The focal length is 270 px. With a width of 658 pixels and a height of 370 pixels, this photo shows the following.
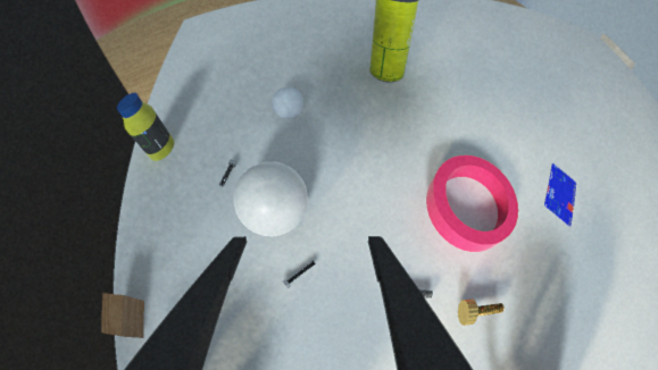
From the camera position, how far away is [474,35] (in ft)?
1.521

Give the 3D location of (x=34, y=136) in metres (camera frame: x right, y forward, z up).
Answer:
(-0.589, 0.290, 0.102)

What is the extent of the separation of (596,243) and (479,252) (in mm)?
213

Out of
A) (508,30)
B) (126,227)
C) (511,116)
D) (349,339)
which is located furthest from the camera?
(508,30)

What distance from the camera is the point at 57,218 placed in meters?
0.342

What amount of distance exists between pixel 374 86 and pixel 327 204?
19.6 centimetres

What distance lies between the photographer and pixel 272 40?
1.432ft

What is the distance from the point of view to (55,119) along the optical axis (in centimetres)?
35.2

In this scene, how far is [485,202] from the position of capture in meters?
0.264

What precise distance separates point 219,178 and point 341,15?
43.5 centimetres

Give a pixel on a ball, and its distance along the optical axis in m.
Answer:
[271,199], 0.201 m

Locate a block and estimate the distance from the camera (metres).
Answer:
(123,316), 0.173 metres

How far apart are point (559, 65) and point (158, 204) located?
86.3cm

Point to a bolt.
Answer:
(299, 274)

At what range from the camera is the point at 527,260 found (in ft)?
0.745

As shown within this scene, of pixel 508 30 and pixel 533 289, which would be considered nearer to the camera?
pixel 533 289

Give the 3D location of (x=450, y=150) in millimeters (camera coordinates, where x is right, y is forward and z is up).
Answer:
(148, 300, 43)

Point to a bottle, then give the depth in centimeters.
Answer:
(146,127), 25.6 centimeters

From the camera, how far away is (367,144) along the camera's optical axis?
1.000ft

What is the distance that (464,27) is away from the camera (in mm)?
481

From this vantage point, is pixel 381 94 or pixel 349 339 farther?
pixel 381 94
